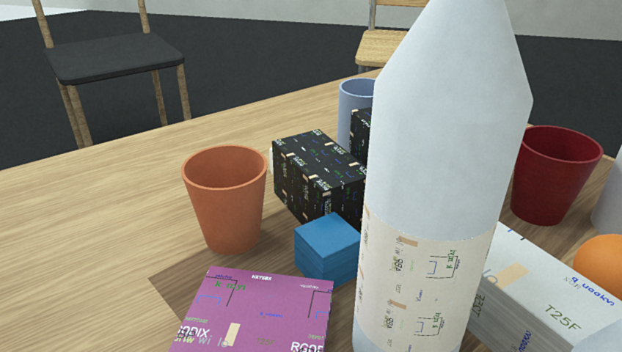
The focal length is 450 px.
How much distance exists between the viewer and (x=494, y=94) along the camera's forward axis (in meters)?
0.22

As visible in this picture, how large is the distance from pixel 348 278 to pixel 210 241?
149 millimetres

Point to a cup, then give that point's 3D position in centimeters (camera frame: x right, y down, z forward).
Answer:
[549,177], at (25.2, 0.1, 47.7)

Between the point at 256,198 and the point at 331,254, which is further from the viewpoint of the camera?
the point at 256,198

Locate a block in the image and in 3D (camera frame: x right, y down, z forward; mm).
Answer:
[327,249], at (15, 68, 413)

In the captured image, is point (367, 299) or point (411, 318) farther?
point (367, 299)

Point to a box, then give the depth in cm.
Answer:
(318,178), 46.3 cm

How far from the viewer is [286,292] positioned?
0.40m

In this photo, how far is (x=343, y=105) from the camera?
0.62 metres

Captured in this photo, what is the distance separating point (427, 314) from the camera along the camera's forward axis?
0.989ft

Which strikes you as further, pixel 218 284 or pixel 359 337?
pixel 218 284

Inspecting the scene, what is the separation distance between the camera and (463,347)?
384mm

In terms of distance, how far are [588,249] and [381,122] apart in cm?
28.5

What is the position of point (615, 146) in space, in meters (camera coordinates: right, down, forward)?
(1.403, -0.137, 2.072)

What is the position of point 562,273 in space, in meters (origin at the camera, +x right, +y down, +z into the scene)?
(0.204, 0.079, 0.365)

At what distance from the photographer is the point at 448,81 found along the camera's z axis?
8.79 inches

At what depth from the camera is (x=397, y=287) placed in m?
0.30

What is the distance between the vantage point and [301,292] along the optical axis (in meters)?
0.40

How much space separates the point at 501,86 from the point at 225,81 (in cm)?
261.9

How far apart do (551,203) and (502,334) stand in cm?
19.9
